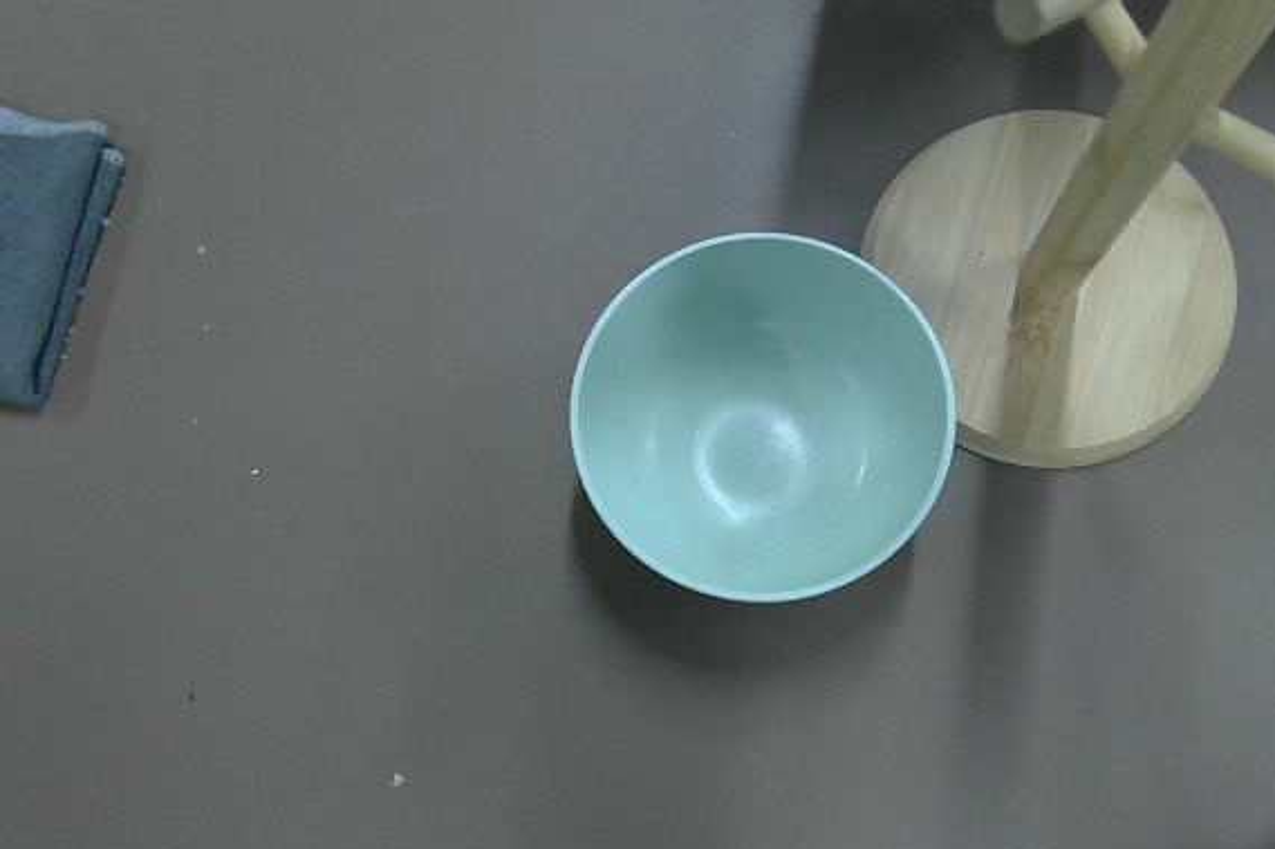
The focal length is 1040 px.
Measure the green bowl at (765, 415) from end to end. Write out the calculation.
Physical size ~ 13.4 cm
Edges: (591, 332), (932, 502)
Apparent size = sqrt((932 - 591)**2 + (502 - 332)**2) = 381 px
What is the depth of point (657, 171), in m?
0.443
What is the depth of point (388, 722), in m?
0.404
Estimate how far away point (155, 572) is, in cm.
41.8
